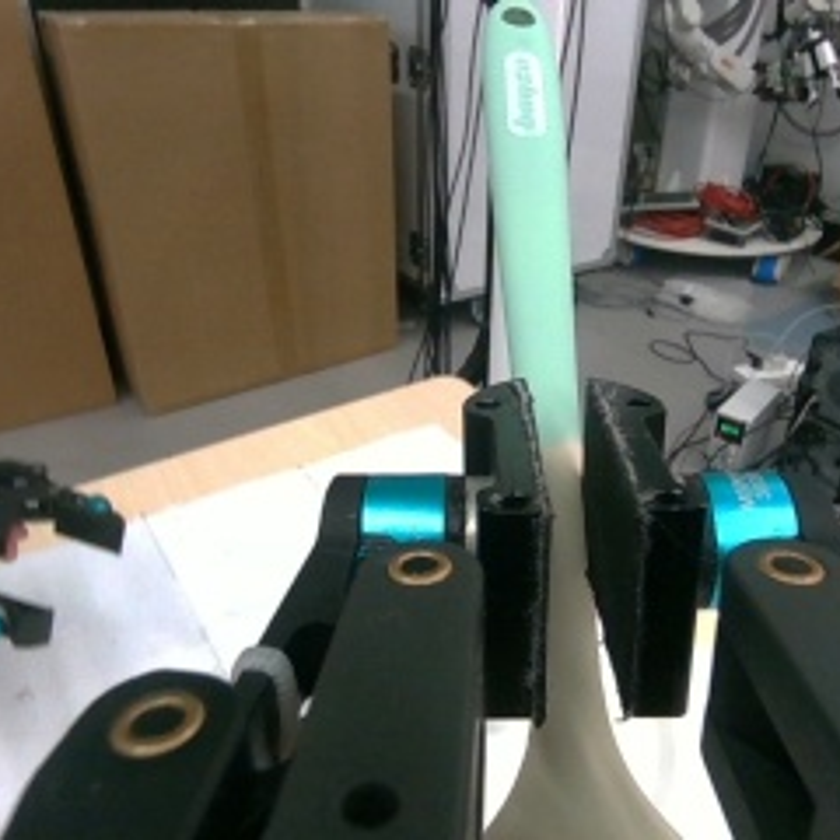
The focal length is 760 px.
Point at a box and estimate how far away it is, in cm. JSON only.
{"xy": [225, 103], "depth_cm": 174.0}
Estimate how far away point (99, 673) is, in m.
0.459
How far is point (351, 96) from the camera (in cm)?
192.1
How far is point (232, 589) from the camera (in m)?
0.521
